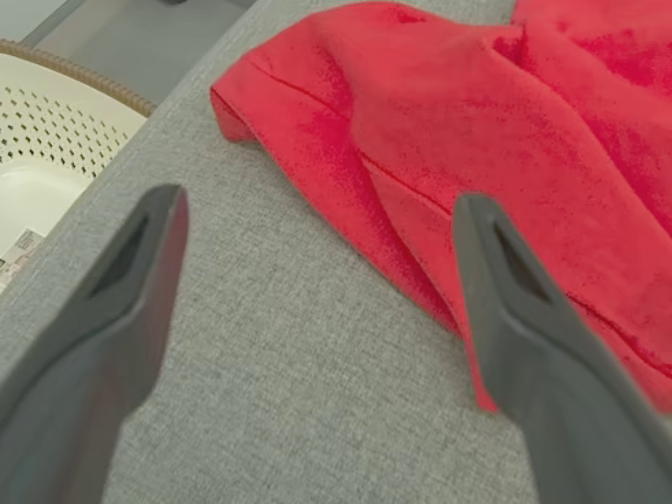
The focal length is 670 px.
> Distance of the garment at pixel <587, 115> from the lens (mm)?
178 mm.
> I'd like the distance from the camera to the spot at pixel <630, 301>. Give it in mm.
172 mm.
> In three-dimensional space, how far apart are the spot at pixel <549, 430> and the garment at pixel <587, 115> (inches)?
4.8 in.
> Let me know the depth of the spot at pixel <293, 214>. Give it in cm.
21.8 cm.
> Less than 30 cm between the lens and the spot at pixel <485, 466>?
Yes.
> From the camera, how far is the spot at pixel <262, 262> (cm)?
21.0 cm.
